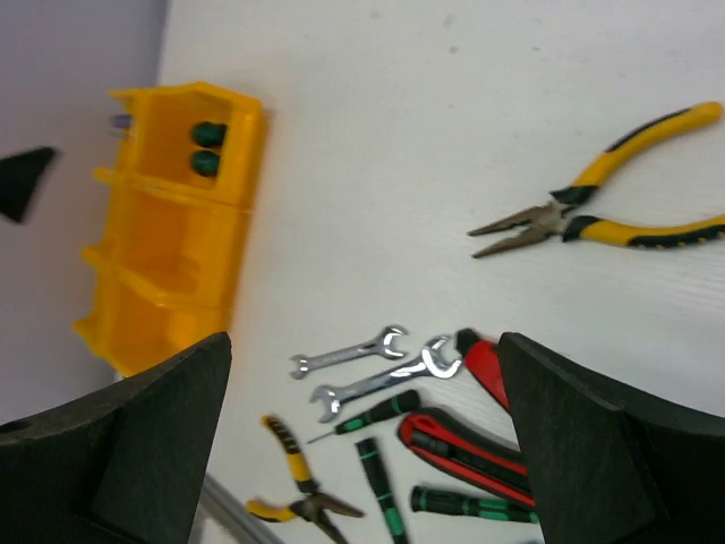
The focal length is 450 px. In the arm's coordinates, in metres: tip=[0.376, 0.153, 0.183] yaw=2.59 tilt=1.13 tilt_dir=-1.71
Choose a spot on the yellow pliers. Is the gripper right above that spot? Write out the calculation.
Yellow pliers: at (547, 220)
Where the gripper would land: (554, 338)
Offset right in the image ≈ 0.004 m
Offset up in the image ≈ 0.078 m
Image right, in the arm's axes = (cos(yaw), sin(yaw)) = (cos(2.59), sin(2.59)) = (-0.852, 0.524)
Image up, in the arm's axes = (-sin(yaw), cos(yaw)) = (-0.524, -0.852)
Move = offset right × image right + offset up × image up = 0.004 × (-0.852, 0.524) + 0.078 × (-0.524, -0.852) = (-0.044, -0.064) m
Goal = tip + move = (0.376, 0.153) + (-0.044, -0.064) = (0.332, 0.089) m
Length of the move = √((-0.044)² + (-0.064)²) = 0.078 m
Lined up (within 0.02 m)? 0.078 ≥ 0.02, so no
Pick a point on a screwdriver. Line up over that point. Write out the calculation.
Screwdriver: at (403, 402)
Where the gripper would land: (554, 338)
Offset right in the image ≈ -0.117 m
Offset up in the image ≈ -0.051 m
Image right, in the arm's axes = (cos(yaw), sin(yaw)) = (cos(2.59), sin(2.59)) = (-0.852, 0.524)
Image up, in the arm's axes = (-sin(yaw), cos(yaw)) = (-0.524, -0.852)
Move = offset right × image right + offset up × image up = -0.117 × (-0.852, 0.524) + (-0.051) × (-0.524, -0.852) = (0.126, -0.018) m
Goal = tip + move = (0.376, 0.153) + (0.126, -0.018) = (0.502, 0.135) m
Length of the move = √(0.126² + (-0.018)²) = 0.127 m
Already lined up (within 0.02 m)? 0.127 ≥ 0.02, so no
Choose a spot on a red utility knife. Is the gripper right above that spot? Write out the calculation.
Red utility knife: at (438, 439)
Where the gripper would land: (554, 338)
Offset right in the image ≈ -0.083 m
Offset up in the image ≈ -0.073 m
Image right, in the arm's axes = (cos(yaw), sin(yaw)) = (cos(2.59), sin(2.59)) = (-0.852, 0.524)
Image up, in the arm's axes = (-sin(yaw), cos(yaw)) = (-0.524, -0.852)
Move = offset right × image right + offset up × image up = -0.083 × (-0.852, 0.524) + (-0.073) × (-0.524, -0.852) = (0.109, 0.019) m
Goal = tip + move = (0.376, 0.153) + (0.109, 0.019) = (0.485, 0.172) m
Length of the move = √(0.109² + 0.019²) = 0.111 m
Lined up (within 0.02 m)? 0.111 ≥ 0.02, so no
